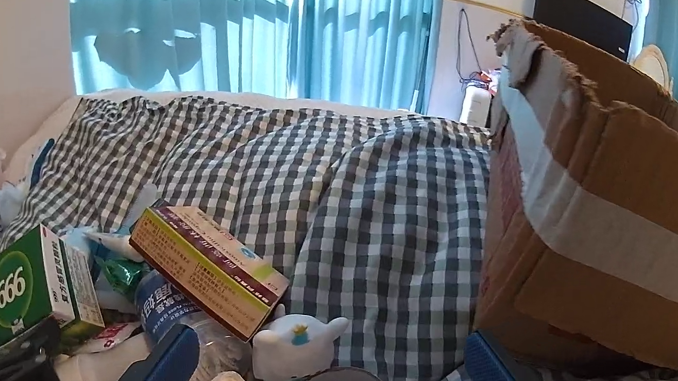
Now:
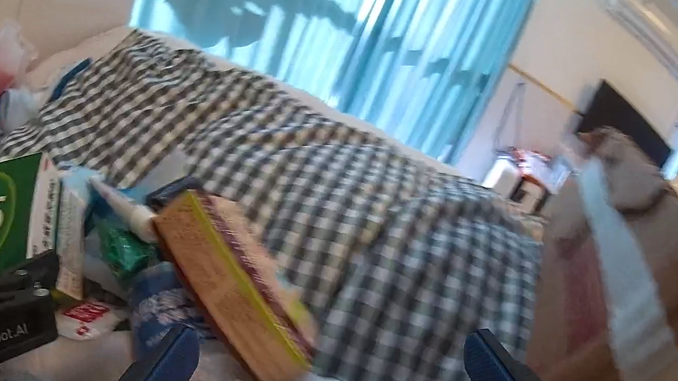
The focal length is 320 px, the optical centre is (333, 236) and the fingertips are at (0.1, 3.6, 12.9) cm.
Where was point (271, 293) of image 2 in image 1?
[235, 264]
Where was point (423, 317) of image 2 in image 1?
[378, 246]
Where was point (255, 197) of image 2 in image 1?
[218, 198]
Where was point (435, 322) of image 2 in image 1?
[391, 247]
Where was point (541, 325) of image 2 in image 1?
[491, 221]
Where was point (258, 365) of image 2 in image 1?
[235, 322]
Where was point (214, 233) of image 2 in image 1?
[175, 231]
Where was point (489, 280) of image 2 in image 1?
[437, 196]
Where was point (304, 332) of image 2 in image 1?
[275, 289]
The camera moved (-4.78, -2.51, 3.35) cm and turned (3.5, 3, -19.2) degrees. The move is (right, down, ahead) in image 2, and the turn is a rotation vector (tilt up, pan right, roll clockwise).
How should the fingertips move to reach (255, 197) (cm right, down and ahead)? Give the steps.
Match in image 1: (218, 198)
Lens distortion: too large to triangulate
Depth by eye ≈ 26.9 cm
Right of the camera ≈ -6.7 cm
Down from the camera ≈ -3.4 cm
Offset = (right, down, depth) − fingertips = (-6.7, -3.4, 26.9) − (0.1, 3.6, 12.9) = (-6.8, -7.0, 14.0) cm
Would closing now pinch that exact spot? no
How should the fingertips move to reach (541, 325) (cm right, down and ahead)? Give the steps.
Match in image 1: (491, 221)
Lens distortion: too large to triangulate
Depth by eye ≈ 18.9 cm
Right of the camera ≈ 15.1 cm
Down from the camera ≈ 6.4 cm
Offset = (right, down, depth) − fingertips = (15.1, 6.4, 18.9) − (0.1, 3.6, 12.9) = (15.0, 2.8, 6.0) cm
Would closing now pinch that exact spot? no
